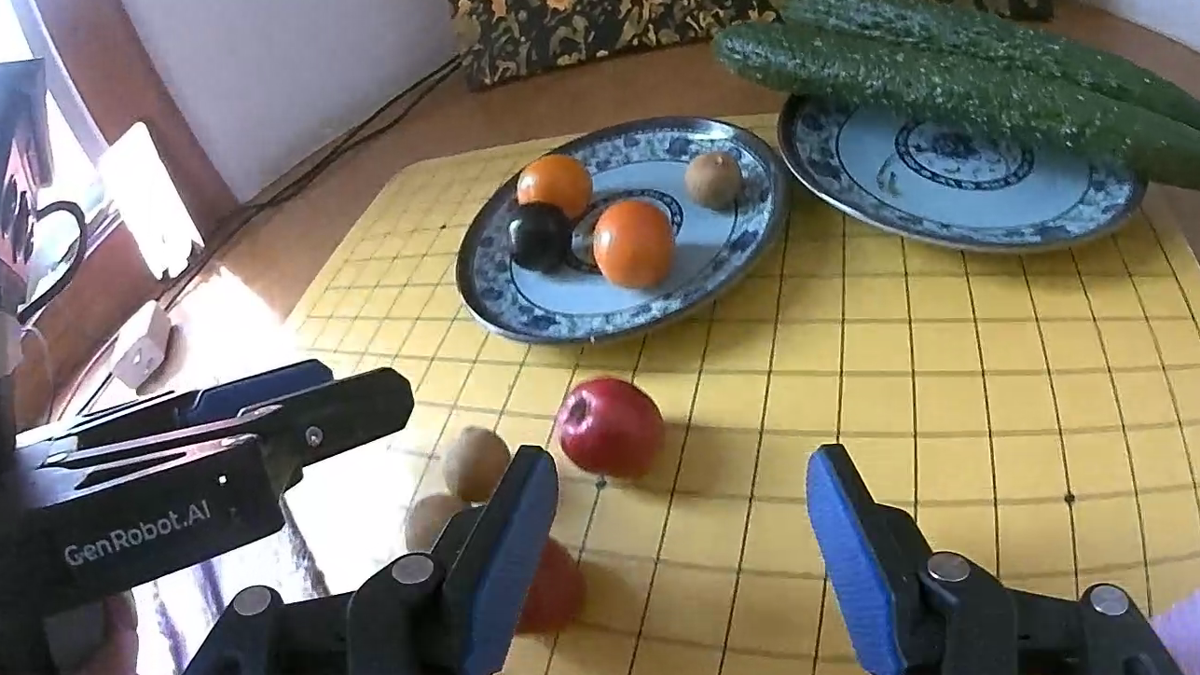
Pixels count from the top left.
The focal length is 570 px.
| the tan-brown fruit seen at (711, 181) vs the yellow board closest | The yellow board. |
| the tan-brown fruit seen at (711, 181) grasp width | 0.023 m. |
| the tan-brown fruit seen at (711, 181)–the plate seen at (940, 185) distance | 0.097 m. |
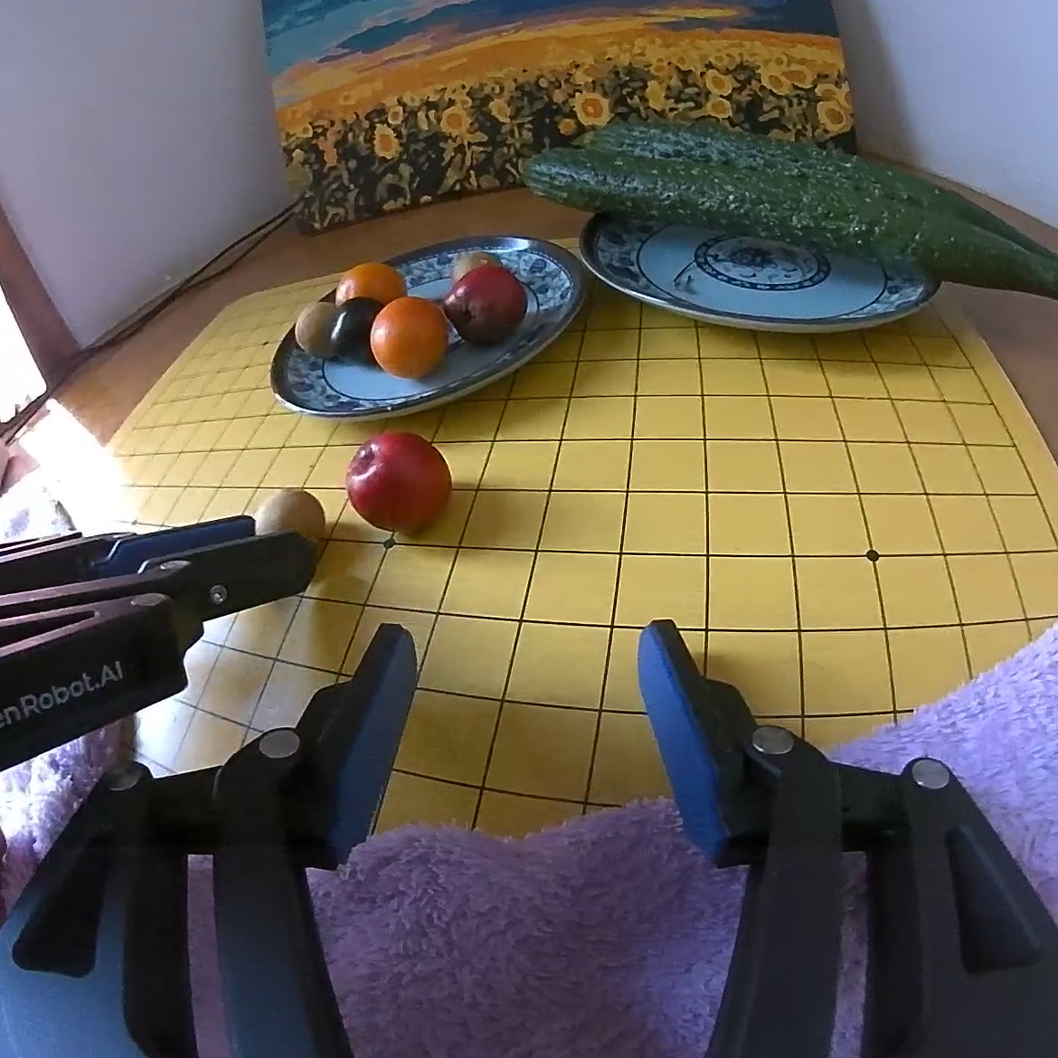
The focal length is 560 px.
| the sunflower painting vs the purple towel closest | The purple towel. |
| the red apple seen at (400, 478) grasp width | 0.030 m. |
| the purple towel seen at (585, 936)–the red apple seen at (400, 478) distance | 0.120 m. |
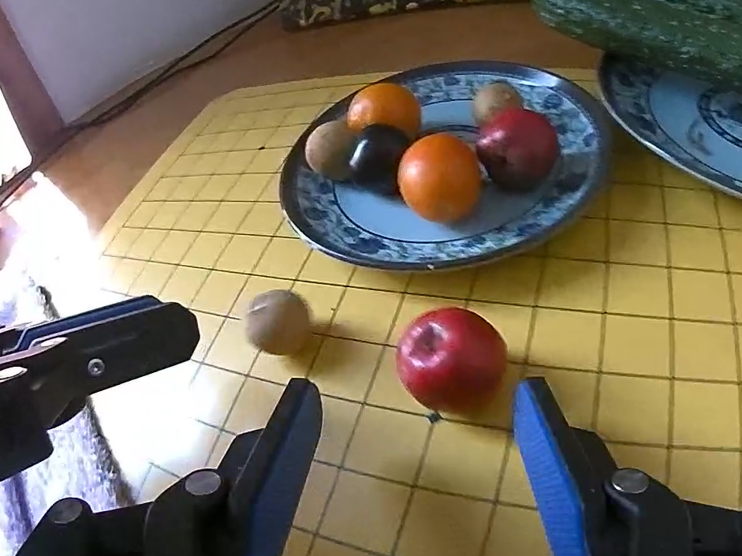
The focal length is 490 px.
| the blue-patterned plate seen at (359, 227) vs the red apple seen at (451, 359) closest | The red apple. |
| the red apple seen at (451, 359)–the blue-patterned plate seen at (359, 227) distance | 0.090 m. |
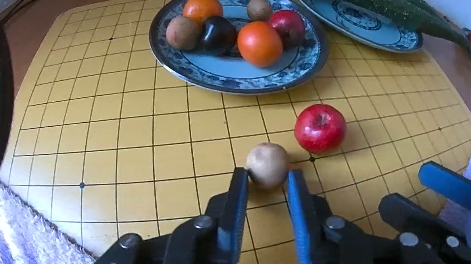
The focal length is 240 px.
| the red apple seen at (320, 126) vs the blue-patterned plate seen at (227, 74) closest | The red apple. |
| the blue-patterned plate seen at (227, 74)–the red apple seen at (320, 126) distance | 0.077 m. |
